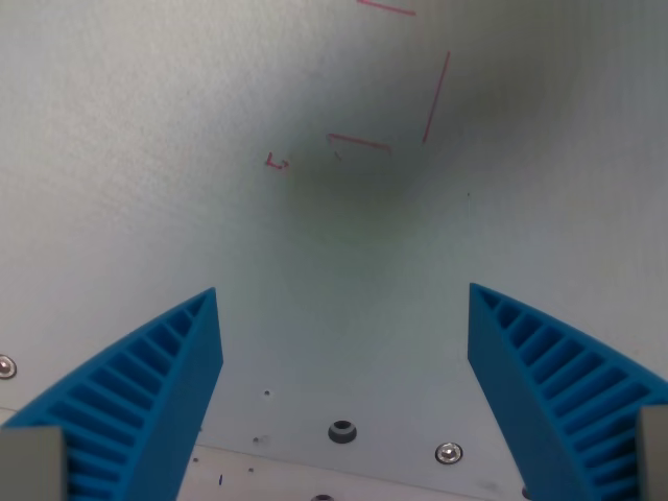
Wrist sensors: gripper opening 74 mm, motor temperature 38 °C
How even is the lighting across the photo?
Uneven, with darker shadowy patches
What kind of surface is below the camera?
It is a flat, pale surface with a few thin red marks and some round metal fittings or holes near one edge.
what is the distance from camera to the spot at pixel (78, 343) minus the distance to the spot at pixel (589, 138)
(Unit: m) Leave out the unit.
0.056
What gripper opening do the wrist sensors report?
74 mm
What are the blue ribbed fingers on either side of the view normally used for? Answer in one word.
Gripping
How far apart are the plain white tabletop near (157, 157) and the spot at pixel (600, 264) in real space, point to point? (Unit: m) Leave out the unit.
0.250
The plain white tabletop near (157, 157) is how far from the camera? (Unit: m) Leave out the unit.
0.335
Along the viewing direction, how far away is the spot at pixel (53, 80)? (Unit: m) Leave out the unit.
0.319
